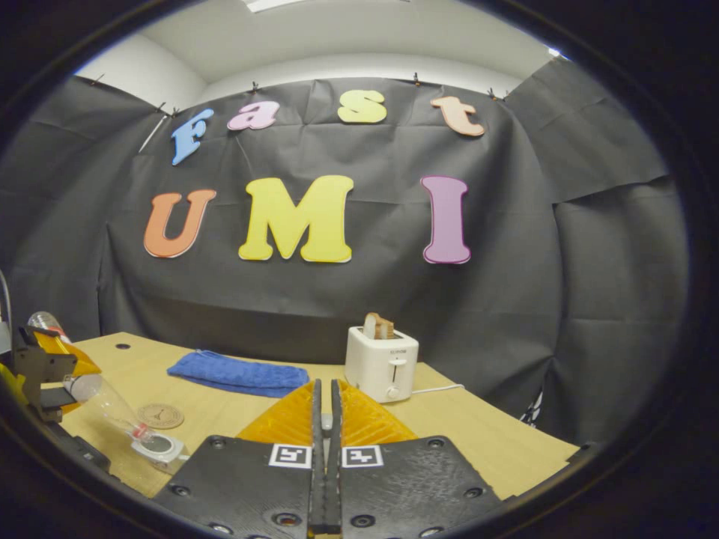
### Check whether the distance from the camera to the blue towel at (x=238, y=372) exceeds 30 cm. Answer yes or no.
yes

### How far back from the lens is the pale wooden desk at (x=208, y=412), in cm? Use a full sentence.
The camera sees the pale wooden desk at (x=208, y=412) at a depth of 31.1 cm.

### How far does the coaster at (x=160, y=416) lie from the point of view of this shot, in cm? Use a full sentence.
The coaster at (x=160, y=416) lies at roughly 23.2 cm from the camera.

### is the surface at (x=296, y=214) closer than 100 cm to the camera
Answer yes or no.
yes

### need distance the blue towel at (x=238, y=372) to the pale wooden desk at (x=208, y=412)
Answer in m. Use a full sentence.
The distance separating the blue towel at (x=238, y=372) and the pale wooden desk at (x=208, y=412) is roughly 0.179 m.

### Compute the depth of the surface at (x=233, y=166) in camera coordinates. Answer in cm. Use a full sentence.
In camera coordinates, the surface at (x=233, y=166) has a depth of 71.2 cm.

